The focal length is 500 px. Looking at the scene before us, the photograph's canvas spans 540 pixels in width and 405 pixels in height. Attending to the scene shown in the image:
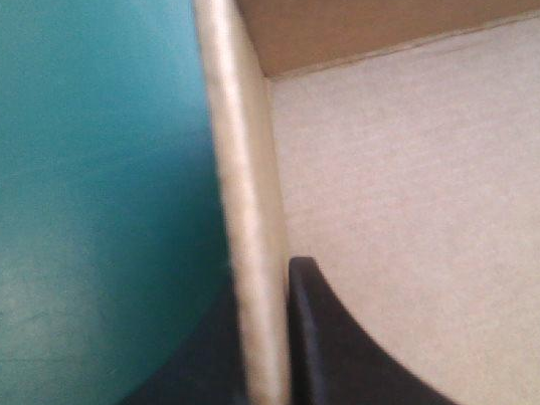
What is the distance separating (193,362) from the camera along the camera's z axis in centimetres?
7.7

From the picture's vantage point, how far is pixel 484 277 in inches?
6.27

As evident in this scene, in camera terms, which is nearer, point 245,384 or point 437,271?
point 245,384

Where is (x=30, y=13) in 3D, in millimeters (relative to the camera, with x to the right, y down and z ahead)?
(-75, -60, 155)

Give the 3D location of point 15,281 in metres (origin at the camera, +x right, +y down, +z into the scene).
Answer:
(-0.082, 0.025, 0.165)

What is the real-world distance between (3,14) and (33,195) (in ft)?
0.190

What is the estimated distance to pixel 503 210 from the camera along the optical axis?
0.519ft

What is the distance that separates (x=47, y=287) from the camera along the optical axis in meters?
0.165

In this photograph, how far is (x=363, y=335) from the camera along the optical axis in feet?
0.277

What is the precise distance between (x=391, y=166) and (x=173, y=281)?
0.080 metres

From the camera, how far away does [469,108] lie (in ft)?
0.513

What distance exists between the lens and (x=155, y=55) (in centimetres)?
15.7

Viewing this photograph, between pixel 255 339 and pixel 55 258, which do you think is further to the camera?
pixel 55 258

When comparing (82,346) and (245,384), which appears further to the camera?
(82,346)

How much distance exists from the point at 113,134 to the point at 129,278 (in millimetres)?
48

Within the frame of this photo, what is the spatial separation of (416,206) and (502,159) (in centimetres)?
3.1

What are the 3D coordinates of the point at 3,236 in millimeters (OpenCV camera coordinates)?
(-85, 11, 163)

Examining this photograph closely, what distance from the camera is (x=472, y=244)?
0.159 meters

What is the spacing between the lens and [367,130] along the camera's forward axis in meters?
0.157

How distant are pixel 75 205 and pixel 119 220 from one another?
0.014 m
